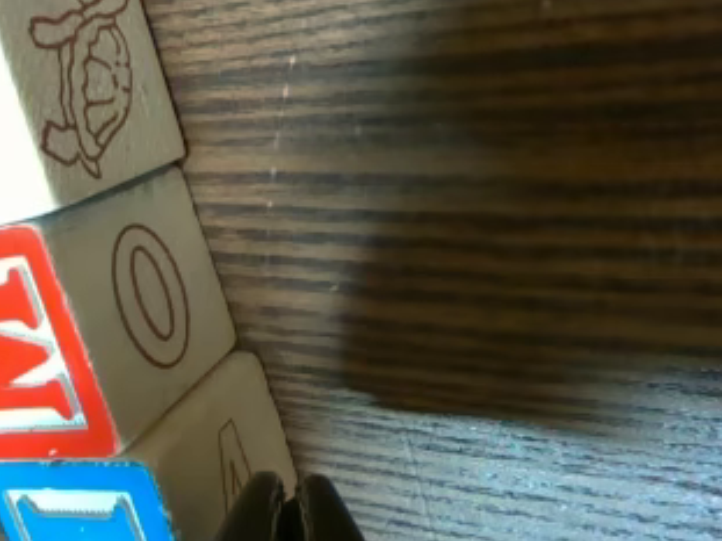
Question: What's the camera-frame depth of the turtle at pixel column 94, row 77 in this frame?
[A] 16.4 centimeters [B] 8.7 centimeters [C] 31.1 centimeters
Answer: B

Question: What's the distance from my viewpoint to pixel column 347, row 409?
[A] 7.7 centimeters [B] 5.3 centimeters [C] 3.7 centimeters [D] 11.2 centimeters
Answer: D

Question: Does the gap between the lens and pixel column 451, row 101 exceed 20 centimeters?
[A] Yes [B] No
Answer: B

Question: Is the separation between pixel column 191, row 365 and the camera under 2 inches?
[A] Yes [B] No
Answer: B

